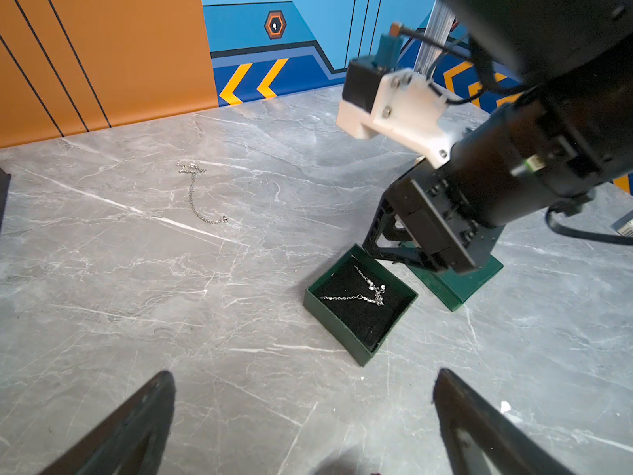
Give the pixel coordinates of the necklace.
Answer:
(379, 299)

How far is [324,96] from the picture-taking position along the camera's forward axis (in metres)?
0.587

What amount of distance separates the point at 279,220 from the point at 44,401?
266 millimetres

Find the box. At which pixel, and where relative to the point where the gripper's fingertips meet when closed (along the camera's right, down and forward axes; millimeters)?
(340,331), offset (25, 34, 159)

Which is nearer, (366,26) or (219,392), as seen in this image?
(219,392)

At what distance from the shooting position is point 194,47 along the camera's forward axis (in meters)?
0.463

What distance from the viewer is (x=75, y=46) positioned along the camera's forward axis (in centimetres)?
38.2

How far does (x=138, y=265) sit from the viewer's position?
0.289m

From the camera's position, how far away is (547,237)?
0.384 metres

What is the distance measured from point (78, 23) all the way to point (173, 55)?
12.7 cm

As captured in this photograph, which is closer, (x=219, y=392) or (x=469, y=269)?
(x=469, y=269)

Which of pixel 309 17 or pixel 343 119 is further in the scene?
pixel 309 17

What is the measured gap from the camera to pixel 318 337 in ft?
0.871

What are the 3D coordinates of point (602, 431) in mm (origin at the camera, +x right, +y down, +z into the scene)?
(248, 158, 245)

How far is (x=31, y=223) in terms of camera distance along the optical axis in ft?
1.006

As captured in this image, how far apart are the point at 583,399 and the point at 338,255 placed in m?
0.260

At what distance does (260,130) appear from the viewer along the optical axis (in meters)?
0.479

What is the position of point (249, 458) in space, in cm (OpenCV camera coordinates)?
(-5.1, 15.8, 20.4)

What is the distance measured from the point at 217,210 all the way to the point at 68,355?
20.1 centimetres
